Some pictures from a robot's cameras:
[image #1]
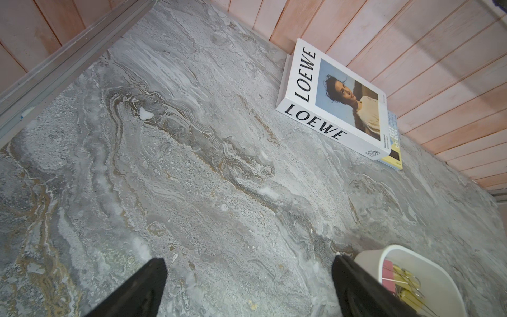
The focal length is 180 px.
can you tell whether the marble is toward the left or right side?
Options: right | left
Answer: left
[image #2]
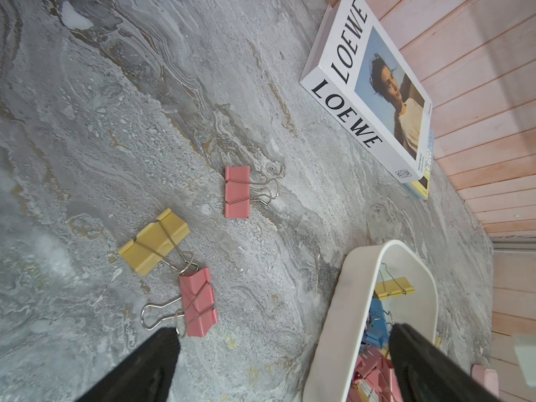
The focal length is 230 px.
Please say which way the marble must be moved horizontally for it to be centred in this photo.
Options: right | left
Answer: right
